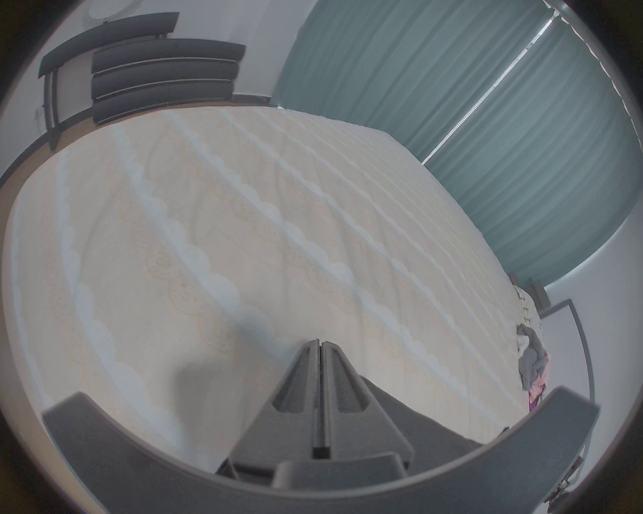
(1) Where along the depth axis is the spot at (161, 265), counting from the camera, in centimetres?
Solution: The spot at (161, 265) appears at a camera distance of 8.7 centimetres.
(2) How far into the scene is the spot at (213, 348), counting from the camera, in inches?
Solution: The spot at (213, 348) is at a depth of 3.2 inches.
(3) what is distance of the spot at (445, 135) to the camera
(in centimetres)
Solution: The camera is separated from the spot at (445, 135) by 91.5 centimetres.
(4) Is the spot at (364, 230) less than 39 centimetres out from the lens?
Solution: yes
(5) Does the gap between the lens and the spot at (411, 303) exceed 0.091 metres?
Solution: yes
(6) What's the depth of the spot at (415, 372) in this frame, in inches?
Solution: Looking through the camera, the spot at (415, 372) is about 5.2 inches away.
